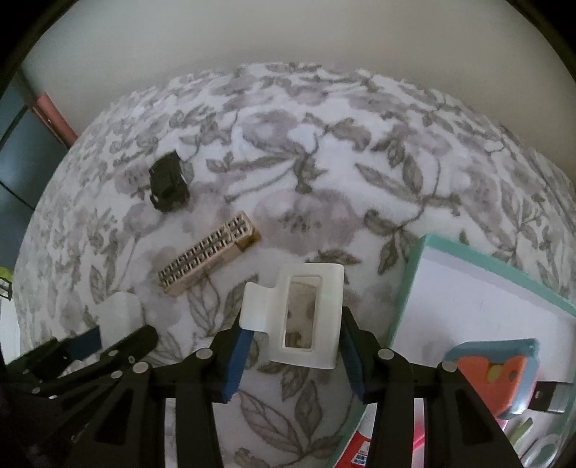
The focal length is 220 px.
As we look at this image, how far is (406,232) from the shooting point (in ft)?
0.472

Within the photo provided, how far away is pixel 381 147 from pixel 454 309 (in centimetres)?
14.2

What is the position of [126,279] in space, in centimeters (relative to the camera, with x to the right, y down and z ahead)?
(-15.3, 2.3, 16.1)

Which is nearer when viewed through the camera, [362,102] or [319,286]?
[319,286]

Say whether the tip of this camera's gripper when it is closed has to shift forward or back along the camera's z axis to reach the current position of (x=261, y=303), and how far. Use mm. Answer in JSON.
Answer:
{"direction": "back", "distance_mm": 24}

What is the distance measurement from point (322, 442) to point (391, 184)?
0.636 ft

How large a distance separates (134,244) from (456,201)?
292mm

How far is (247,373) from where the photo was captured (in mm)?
126

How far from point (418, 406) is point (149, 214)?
27.2 cm

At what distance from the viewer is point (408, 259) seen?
135 mm

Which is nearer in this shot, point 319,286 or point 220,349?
point 220,349

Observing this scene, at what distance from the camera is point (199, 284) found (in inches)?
5.95

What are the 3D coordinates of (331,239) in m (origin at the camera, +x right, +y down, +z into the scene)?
(0.027, -0.010, 0.150)

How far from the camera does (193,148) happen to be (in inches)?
8.04

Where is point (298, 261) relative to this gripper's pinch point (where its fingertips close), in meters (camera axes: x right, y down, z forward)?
(0.003, -0.031, 0.019)

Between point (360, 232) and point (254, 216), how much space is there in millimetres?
79

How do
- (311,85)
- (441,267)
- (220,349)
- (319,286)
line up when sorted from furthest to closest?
(311,85) → (441,267) → (319,286) → (220,349)

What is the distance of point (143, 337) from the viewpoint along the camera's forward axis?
4.67 inches

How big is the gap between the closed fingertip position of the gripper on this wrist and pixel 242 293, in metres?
0.039

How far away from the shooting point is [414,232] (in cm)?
14.3

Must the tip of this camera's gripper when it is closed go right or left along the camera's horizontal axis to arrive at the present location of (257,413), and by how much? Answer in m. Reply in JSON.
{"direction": "left", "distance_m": 0.024}

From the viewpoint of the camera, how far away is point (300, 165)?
6.85 inches

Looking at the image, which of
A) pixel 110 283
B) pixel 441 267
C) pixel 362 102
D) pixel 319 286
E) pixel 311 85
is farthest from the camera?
pixel 311 85

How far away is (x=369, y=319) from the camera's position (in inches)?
5.07

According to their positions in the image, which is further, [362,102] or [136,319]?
[362,102]

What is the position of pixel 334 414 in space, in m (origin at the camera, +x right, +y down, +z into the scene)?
(0.026, 0.100, 0.111)

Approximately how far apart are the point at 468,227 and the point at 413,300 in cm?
8.4
